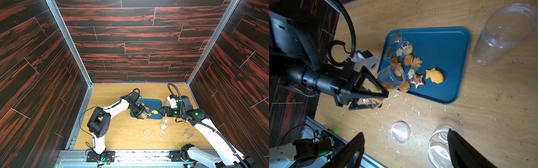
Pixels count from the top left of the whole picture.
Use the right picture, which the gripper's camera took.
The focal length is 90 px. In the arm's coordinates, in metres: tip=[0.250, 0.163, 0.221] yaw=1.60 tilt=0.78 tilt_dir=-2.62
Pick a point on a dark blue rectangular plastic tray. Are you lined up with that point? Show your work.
Dark blue rectangular plastic tray: pixel (451, 51)
Going straight down, the gripper lands at: (435, 115)
Error right in the image ≈ 0.056 m
Error up in the image ≈ 0.181 m
Image right, in the arm's axes = (cos(yaw), sin(yaw)) = (cos(1.60), sin(1.60)) = (-0.029, 1.000)
Image up, in the arm's axes = (-sin(yaw), cos(yaw)) = (-1.000, -0.029)
Move = error right * image right + error up * image up = 0.056 * (-0.029, 1.000) + 0.181 * (-1.000, -0.029) = (-0.183, 0.051) m
New position = tip + move = (0.250, 0.163) + (-0.183, 0.051) = (0.067, 0.214) m
Distance to move = sqrt((-0.183)^2 + 0.051^2) = 0.190 m
Lined up (within 0.02 m)? 0.190 >= 0.02, so no
